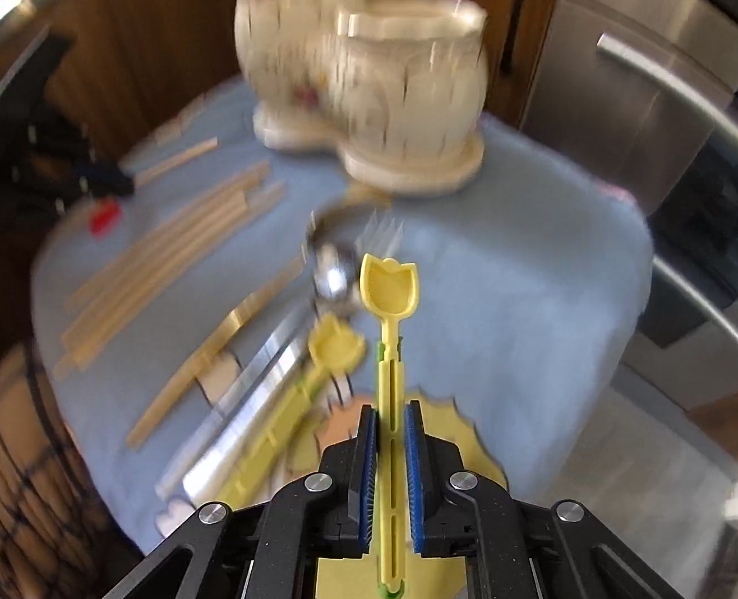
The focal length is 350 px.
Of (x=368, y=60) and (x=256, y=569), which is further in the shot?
(x=368, y=60)

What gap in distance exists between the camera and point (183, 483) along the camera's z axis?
147 mm

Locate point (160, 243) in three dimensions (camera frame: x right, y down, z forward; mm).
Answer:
(-157, -45, 225)

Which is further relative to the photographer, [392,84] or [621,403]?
[621,403]

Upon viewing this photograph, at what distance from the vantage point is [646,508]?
487mm

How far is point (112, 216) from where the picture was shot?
247 mm

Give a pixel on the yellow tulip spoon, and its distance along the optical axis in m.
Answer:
(390, 303), 0.129 m

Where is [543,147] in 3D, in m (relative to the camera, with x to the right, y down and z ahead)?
(0.221, -0.205, 0.379)

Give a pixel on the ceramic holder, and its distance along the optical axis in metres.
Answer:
(393, 90), 0.153 metres

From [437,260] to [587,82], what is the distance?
302mm

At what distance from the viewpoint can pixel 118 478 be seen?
14.7 centimetres

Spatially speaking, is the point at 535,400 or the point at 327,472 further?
the point at 535,400

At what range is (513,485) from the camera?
0.138 metres

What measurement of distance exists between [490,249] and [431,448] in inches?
5.80

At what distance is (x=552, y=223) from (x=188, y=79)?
56.5 cm

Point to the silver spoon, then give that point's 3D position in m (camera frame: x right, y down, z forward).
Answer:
[333,281], at (-0.020, -0.011, 0.197)

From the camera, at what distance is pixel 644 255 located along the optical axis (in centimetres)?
20.3

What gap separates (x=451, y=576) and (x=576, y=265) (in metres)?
0.198

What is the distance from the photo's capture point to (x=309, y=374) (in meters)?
0.170

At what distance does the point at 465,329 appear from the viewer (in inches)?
7.12
